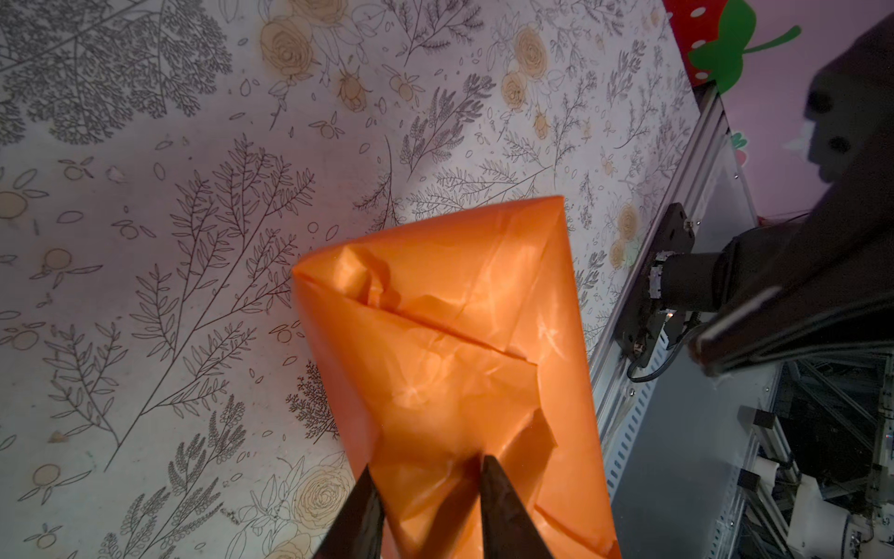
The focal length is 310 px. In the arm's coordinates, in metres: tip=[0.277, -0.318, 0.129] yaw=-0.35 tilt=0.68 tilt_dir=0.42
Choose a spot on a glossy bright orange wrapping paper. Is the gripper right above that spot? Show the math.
Glossy bright orange wrapping paper: pixel (439, 311)
Going straight down, the gripper lands at: (436, 467)
Offset right in the picture ≈ -0.008 m
Offset up in the picture ≈ 0.046 m
Picture right, in the arm's axes = (cos(yaw), sin(yaw)) = (cos(-0.35), sin(-0.35)) = (0.939, -0.343)
Picture up, in the arm's axes = (-sin(yaw), cos(yaw)) = (0.343, 0.939)
Move = offset right × picture right + offset up × picture up = -0.008 × (0.939, -0.343) + 0.046 × (0.343, 0.939) = (0.008, 0.046) m
Goal = tip + move = (0.277, -0.318) + (0.008, 0.046) = (0.285, -0.272) m
Length of the move = √(0.008² + 0.046²) = 0.047 m
Lined up (within 0.02 m)? 0.047 ≥ 0.02, so no
